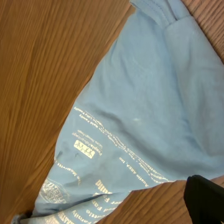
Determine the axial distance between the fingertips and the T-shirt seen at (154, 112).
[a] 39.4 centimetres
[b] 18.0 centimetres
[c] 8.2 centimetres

b

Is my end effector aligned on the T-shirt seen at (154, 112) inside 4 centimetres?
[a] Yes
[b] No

b

